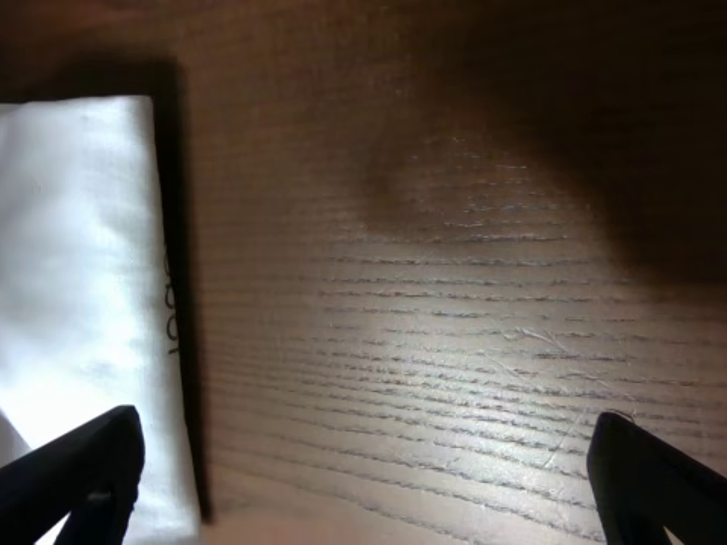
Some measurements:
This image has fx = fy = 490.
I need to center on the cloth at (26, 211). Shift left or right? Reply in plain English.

Relative to the gripper, the cloth at (26, 211) is on the left.

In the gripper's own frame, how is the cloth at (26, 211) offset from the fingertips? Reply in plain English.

In the end effector's own frame, reaching the cloth at (26, 211) takes a move of 4.5 inches left, 0.9 inches up and 3.3 inches forward.

